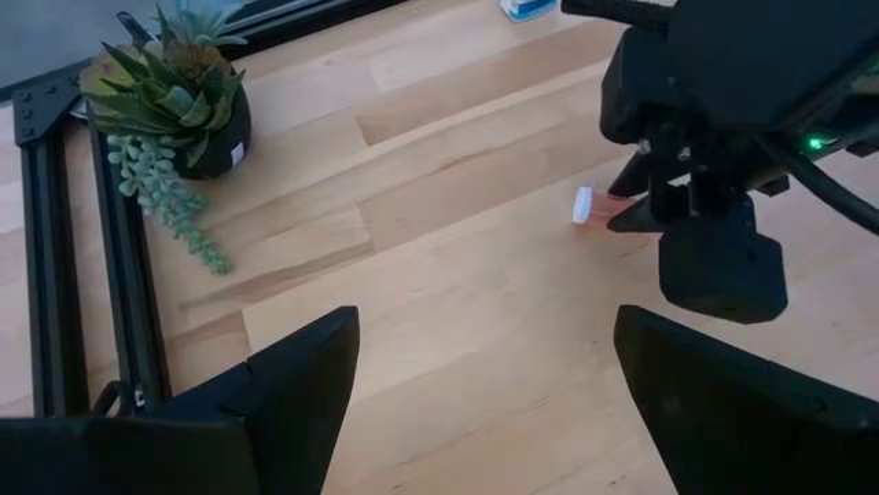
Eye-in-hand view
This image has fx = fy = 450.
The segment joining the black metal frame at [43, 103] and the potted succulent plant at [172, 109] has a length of 8.3 inches.
